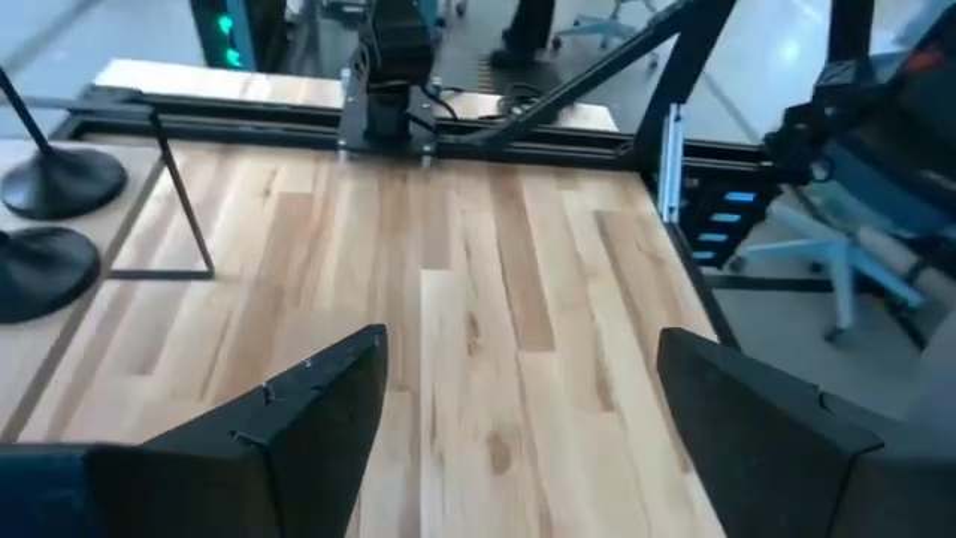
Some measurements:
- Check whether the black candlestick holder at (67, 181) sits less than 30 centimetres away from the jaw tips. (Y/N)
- N
